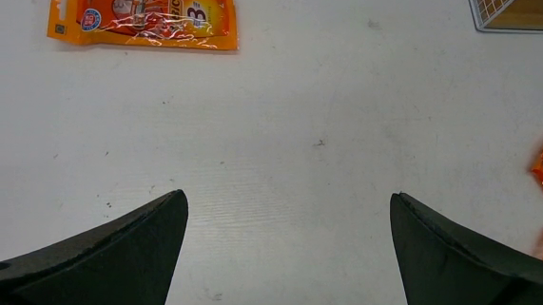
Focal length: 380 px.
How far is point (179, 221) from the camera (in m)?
0.140
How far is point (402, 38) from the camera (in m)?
0.463
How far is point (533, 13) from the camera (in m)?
0.496
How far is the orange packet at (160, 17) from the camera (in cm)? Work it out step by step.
Actual size ~ 18.3 cm
Endpoints: (50, 7), (236, 25)
Size in pixels = sqrt((236 - 50)**2 + (25 - 7)**2) = 187 px
Depth = focal length * actual size / size in pixels = 380 * 18.3 / 187 = 37.2 cm
